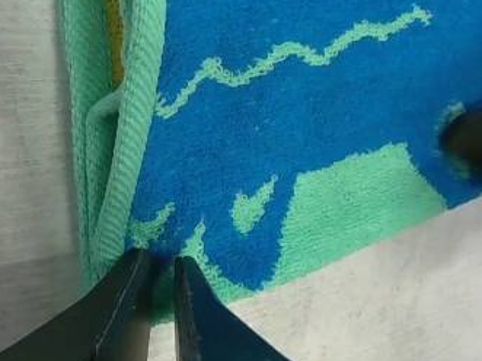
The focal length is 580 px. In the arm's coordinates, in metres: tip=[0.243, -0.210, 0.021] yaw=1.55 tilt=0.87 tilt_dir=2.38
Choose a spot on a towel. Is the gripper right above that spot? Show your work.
Towel: pixel (319, 0)
Spot straight below the gripper: (159, 265)
Offset right in the picture ≈ 0.053 m
Offset up in the picture ≈ 0.068 m
Picture right, in the arm's axes = (cos(yaw), sin(yaw)) = (cos(1.55), sin(1.55)) = (0.021, 1.000)
Picture up, in the arm's axes = (-sin(yaw), cos(yaw)) = (-1.000, 0.021)
Move = offset right × picture right + offset up × picture up = 0.053 × (0.021, 1.000) + 0.068 × (-1.000, 0.021) = (-0.067, 0.054) m
New position = tip + move = (0.243, -0.210) + (-0.067, 0.054) = (0.176, -0.156) m
Length of the move = √((-0.067)² + 0.054²) = 0.086 m
Lined up (within 0.02 m)? 0.086 ≥ 0.02, so no
